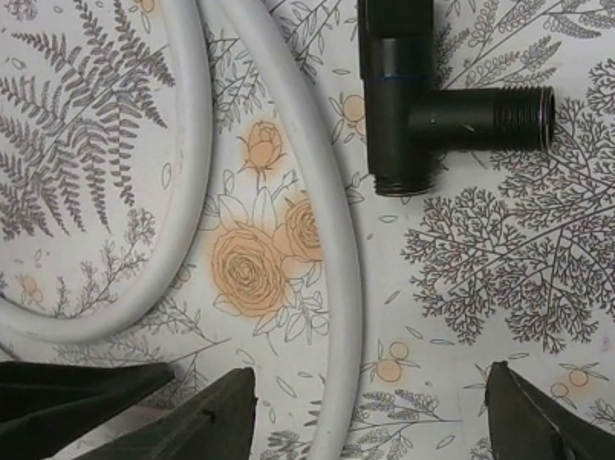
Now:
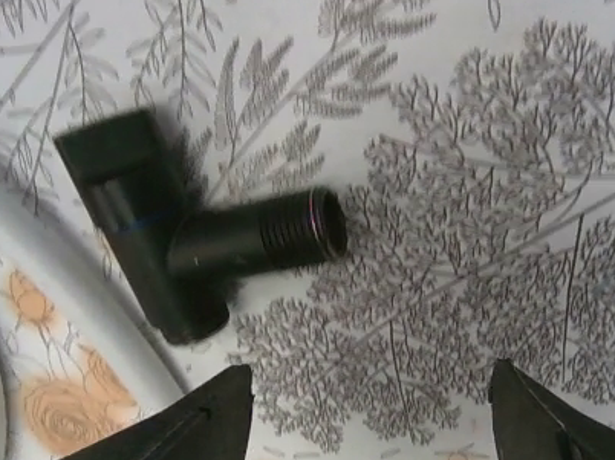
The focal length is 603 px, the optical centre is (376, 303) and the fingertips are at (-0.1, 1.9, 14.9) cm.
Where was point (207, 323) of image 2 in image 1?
[416, 182]
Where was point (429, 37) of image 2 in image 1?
out of view
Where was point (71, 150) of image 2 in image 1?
[371, 6]
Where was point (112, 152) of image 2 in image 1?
[398, 18]
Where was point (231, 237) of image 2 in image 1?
[468, 109]
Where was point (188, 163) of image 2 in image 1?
[441, 52]
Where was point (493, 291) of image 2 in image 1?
out of view
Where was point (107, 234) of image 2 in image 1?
[367, 82]
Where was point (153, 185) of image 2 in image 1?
[419, 52]
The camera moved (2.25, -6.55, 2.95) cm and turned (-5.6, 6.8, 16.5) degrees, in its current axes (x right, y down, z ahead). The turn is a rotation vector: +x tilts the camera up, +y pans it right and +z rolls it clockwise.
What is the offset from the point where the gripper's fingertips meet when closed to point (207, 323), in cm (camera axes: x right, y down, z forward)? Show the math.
Same point in image 1: (416, 182)
Lens distortion: small
Corrected for the turn = (416, 182) rotated by (5.6, -6.8, -16.5) degrees = (300, 123)
Parallax in y = 123 - 323 = -200 px
Pixels from centre = 123 - 303 = -180 px
Depth = (focal length * move down - pixels from centre * move ahead) / parallax = (603 * (-6.55) - (-180) * 2.95) / (-200) = (-3949.65 - (-531)) / (-200) = -3418.65 / (-200) = 17.1 cm
Right of the camera = (x - centre x) * depth / focal length = (207 - 376) * 17.1 / 603 = -4.8 cm
Down from the camera = (y - centre y) * depth / focal length = (323 - 303) * 17.1 / 603 = 0.6 cm
From the fingertips = (right, down, depth) - fingertips = (-4.8, 0.6, 17.1) - (-0.1, 1.9, 14.9) = (-4.7, -1.3, 2.2) cm
Would the fingertips close on that exact spot? no
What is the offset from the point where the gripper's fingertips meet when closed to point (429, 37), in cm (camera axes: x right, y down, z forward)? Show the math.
Same point in image 1: out of view, so can't triangulate
Depth: about 14.0 cm
Right of the camera = (x - centre x) * depth / focal length = (429 - 376) * 14.0 / 603 = 1.2 cm
Down from the camera = (y - centre y) * depth / focal length = (37 - 303) * 14.0 / 603 = -6.2 cm
From the fingertips = (right, down, depth) - fingertips = (1.2, -6.2, 14.0) - (-0.1, 1.9, 14.9) = (1.3, -8.1, -0.9) cm
Would the fingertips close on that exact spot? no
